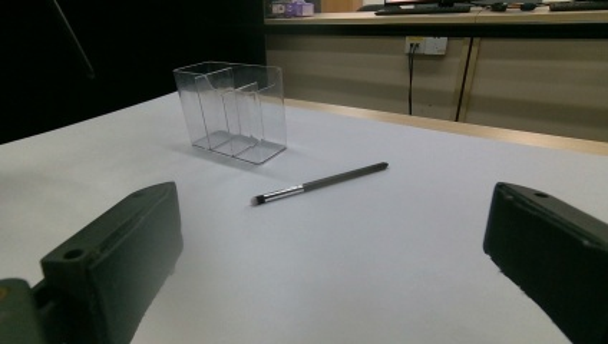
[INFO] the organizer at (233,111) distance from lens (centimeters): 34.4
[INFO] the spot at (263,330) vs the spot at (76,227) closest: spot at (263,330)
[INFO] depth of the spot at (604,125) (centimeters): 118.7
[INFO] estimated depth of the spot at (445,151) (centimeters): 36.9
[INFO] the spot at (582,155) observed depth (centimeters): 34.0
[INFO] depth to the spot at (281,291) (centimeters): 20.7
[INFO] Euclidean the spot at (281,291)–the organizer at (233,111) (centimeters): 21.1
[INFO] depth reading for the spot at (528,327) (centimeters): 17.4
